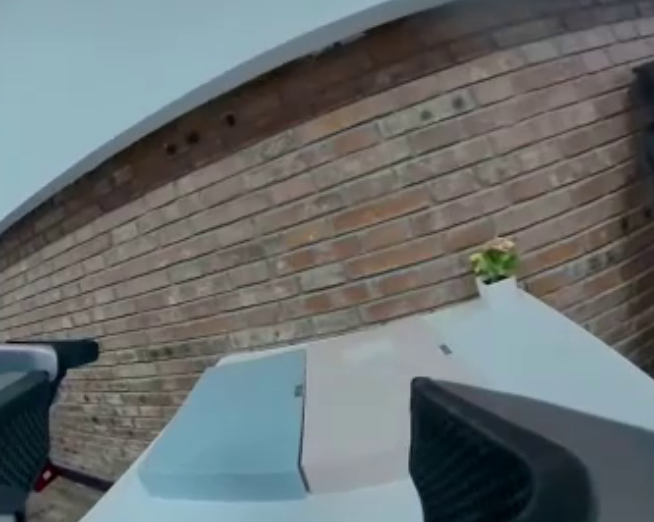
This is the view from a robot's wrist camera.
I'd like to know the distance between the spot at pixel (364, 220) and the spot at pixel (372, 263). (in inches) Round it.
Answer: roughly 4in
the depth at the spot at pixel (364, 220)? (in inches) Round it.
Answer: roughly 29in
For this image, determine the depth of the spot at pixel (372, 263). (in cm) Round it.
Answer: roughly 74cm
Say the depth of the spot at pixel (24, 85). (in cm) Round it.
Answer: roughly 53cm
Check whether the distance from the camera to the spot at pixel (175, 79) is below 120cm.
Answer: yes
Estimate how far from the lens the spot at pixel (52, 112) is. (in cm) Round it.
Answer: roughly 56cm
